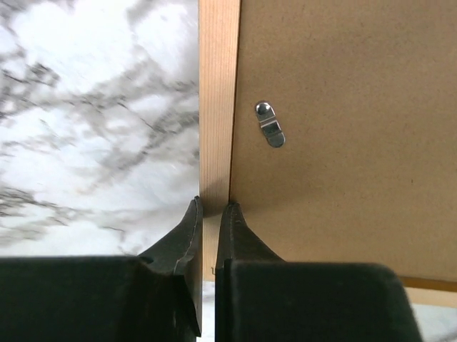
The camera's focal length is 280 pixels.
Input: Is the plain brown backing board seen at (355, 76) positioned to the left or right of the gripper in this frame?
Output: Right, judging by the image.
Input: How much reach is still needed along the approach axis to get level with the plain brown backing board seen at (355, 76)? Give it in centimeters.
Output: About 2.4 centimeters.
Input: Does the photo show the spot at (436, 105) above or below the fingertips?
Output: In the photo, the spot at (436, 105) is above the fingertips.
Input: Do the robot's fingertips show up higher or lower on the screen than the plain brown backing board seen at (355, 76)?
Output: The robot's fingertips are lower in the photo.
